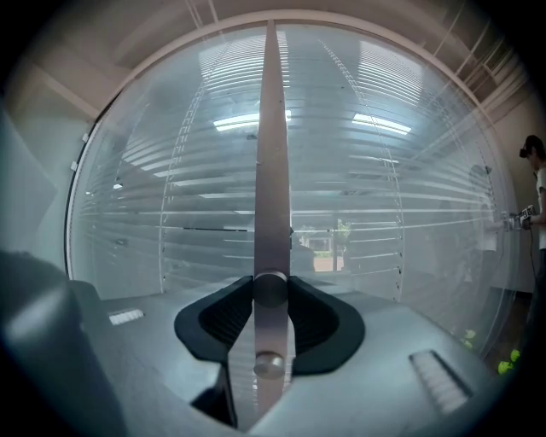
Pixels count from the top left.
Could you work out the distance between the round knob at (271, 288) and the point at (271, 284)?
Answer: In the real scene, the round knob at (271, 288) and the point at (271, 284) are separated by 0.4 cm, point to point.
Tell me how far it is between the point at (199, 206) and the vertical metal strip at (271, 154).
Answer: The segment joining the point at (199, 206) and the vertical metal strip at (271, 154) has a length of 12.1 cm.
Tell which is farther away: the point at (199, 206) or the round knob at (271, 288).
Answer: Given the point at (199, 206) and the round knob at (271, 288), the farther one from the lens is the point at (199, 206).
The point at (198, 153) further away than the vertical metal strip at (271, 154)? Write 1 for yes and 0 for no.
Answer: 1
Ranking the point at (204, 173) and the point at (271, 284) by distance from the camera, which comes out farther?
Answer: Of the point at (204, 173) and the point at (271, 284), the one with the larger depth is the point at (204, 173).
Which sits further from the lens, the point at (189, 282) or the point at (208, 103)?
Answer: Between the point at (208, 103) and the point at (189, 282), the more distant from the lens is the point at (208, 103).
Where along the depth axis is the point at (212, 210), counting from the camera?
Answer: The point at (212, 210) has a depth from the camera of 16.3 cm.
